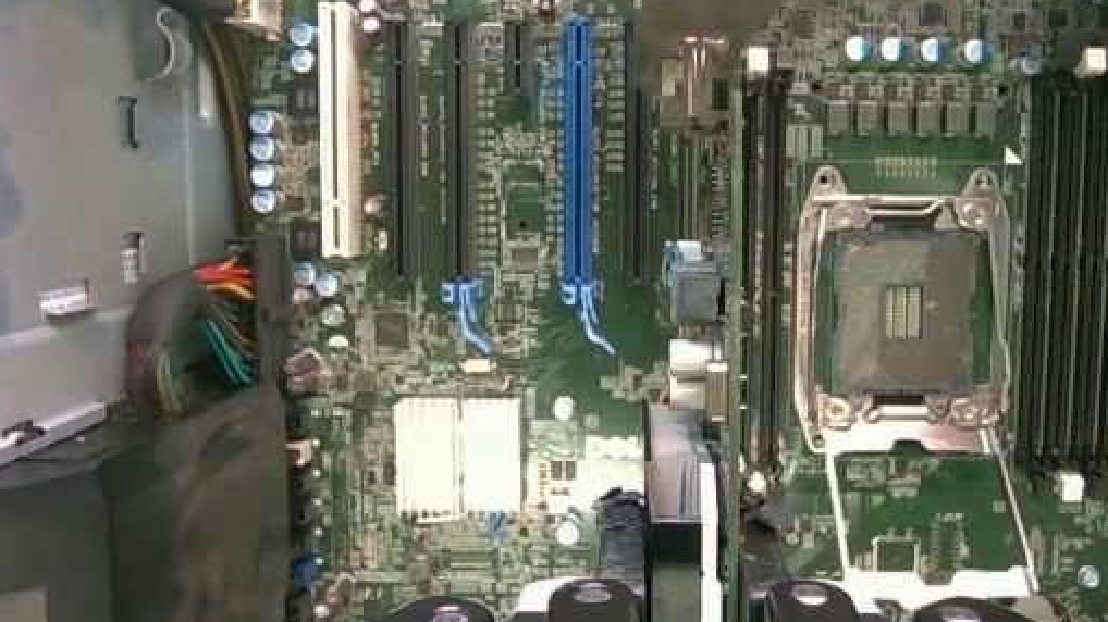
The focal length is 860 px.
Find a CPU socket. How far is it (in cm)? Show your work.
Position in the image: (904, 307)
Endpoints: (899, 441), (903, 195)
Apparent size = sqrt((903 - 899)^2 + (441 - 195)^2) = 246 px
Real size ≈ 8.7 cm
Distance from the camera = focal length * real size / apparent size = 860 * 8.7 / 246 = 30.4 cm
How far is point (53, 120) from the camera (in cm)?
21.0
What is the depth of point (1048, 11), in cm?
29.9
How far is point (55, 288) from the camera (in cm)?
21.2
